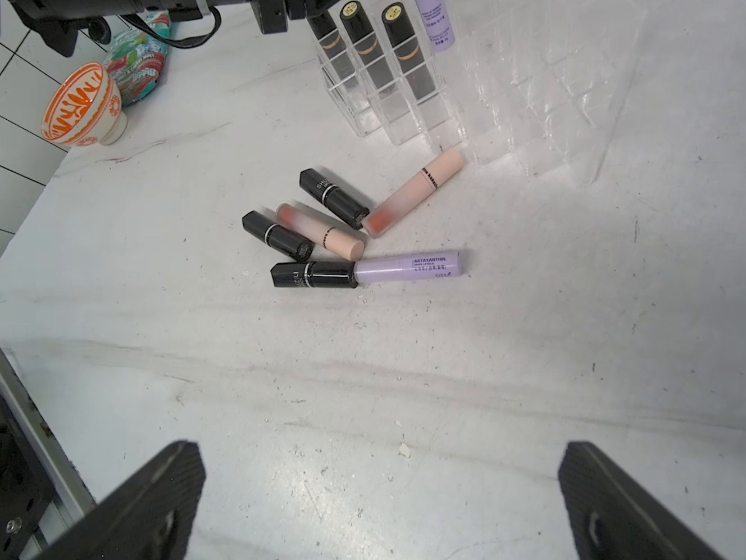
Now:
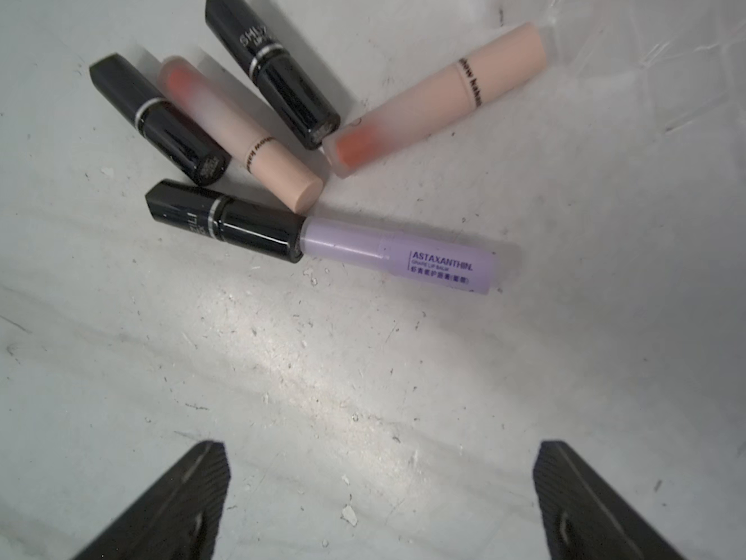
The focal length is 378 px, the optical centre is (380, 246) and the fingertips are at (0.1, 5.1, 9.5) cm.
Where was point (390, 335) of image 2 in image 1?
[412, 319]
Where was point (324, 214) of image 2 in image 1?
[366, 259]
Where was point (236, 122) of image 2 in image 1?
[316, 224]
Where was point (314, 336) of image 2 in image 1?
[368, 333]
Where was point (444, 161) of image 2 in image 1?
[426, 219]
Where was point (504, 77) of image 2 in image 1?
[445, 171]
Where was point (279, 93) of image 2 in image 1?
[337, 205]
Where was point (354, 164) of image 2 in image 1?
[378, 230]
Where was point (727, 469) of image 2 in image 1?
[630, 343]
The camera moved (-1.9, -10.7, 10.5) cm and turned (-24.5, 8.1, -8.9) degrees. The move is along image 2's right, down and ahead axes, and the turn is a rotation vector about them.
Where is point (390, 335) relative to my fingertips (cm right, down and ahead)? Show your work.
Same point in image 1: (412, 319)
Lens distortion: small
Without the rotation = (412, 319) rotated by (24.5, -8.1, 8.9) degrees = (359, 155)
Disparity in y = 155 - 335 = -180 px
Pixels from centre = 155 - 246 = -91 px
Depth = (focal length * move down - pixels from centre * move ahead) / disparity = (378 * (-10.7) - (-91) * 10.5) / (-180) = (-4044.6 - (-955.5)) / (-180) = -3089.1 / (-180) = 17.2 cm
Right of the camera: about 0.5 cm
Down from the camera: about 3.8 cm
Offset = (right, down, depth) - fingertips = (0.5, 3.8, 17.2) - (0.1, 5.1, 9.5) = (0.4, -1.3, 7.7) cm
Would the fingertips close on that exact spot? no
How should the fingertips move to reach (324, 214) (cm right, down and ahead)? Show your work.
Same point in image 1: (366, 259)
Lens distortion: small
Without the rotation = (366, 259) rotated by (24.5, -8.1, 8.9) degrees = (319, 81)
Disparity in y = 81 - 214 = -133 px
Pixels from centre = 81 - 246 = -165 px
Depth = (focal length * move down - pixels from centre * move ahead) / disparity = (378 * (-10.7) - (-165) * 10.5) / (-133) = (-4044.6 - (-1732.5)) / (-133) = -2312.1 / (-133) = 17.4 cm
Right of the camera = (x - centre x) * depth / focal length = (324 - 380) * 17.4 / 378 = -2.6 cm
Down from the camera = (y - centre y) * depth / focal length = (214 - 246) * 17.4 / 378 = -1.5 cm
Offset = (right, down, depth) - fingertips = (-2.6, -1.5, 17.4) - (0.1, 5.1, 9.5) = (-2.7, -6.6, 7.9) cm
Would the fingertips close on that exact spot? no
